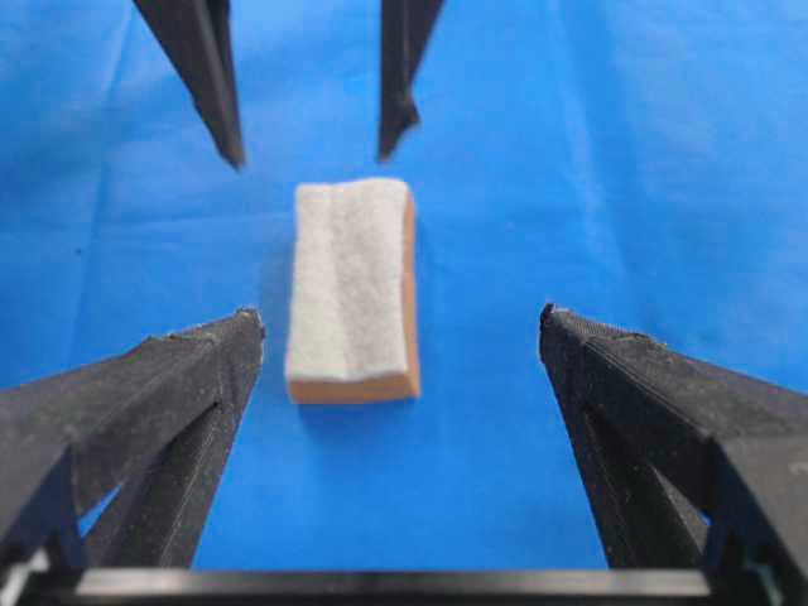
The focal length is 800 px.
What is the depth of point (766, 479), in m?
0.09
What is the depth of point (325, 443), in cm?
35.8
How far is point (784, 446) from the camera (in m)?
0.09
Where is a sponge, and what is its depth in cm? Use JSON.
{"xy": [351, 354], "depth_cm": 34.7}
